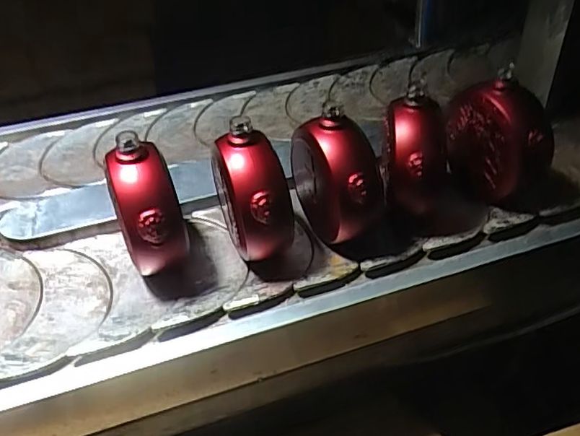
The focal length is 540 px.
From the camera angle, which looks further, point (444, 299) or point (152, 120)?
point (152, 120)

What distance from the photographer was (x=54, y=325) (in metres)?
0.553

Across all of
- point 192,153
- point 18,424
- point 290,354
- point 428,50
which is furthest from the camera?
point 428,50

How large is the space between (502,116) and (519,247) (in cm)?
14.4

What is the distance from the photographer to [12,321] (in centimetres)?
56.6

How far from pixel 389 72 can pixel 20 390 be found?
745mm

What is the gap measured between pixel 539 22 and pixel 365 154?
42.3cm

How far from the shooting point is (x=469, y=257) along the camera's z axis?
586mm

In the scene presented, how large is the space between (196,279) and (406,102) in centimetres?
30.2

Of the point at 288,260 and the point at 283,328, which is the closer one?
the point at 283,328

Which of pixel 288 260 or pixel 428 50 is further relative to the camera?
pixel 428 50

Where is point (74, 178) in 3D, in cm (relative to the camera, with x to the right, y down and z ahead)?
(-29.2, -5.3, 73.7)

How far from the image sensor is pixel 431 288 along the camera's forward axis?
0.568 m

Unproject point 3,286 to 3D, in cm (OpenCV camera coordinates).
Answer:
(-31.3, 7.4, 59.3)

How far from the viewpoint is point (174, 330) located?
0.529 m

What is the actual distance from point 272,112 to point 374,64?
0.224 metres

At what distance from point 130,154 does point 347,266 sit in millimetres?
254

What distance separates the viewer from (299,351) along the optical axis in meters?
0.554

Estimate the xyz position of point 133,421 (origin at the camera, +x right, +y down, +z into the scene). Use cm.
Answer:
(-15.4, 19.9, 53.3)

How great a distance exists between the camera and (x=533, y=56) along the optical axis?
806mm

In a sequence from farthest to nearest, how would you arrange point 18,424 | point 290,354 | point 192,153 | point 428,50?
point 428,50
point 192,153
point 290,354
point 18,424

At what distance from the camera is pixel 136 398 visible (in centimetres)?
51.6

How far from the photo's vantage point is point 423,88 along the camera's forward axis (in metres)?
0.582
